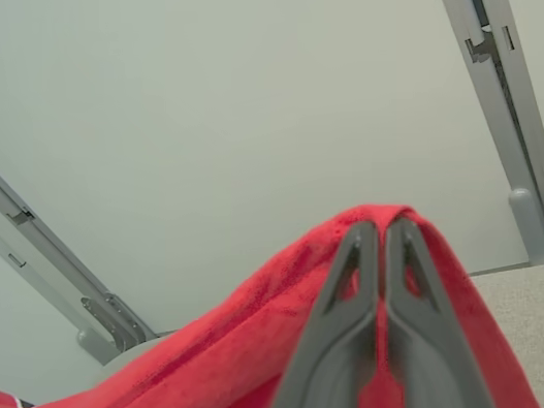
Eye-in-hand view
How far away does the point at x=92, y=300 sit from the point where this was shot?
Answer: 1273 millimetres
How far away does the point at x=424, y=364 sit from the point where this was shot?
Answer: 71 millimetres
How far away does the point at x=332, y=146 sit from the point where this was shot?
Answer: 859 millimetres
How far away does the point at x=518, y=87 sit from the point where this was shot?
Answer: 686 millimetres
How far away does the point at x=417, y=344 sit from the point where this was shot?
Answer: 75 millimetres
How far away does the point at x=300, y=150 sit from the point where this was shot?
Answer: 887 millimetres
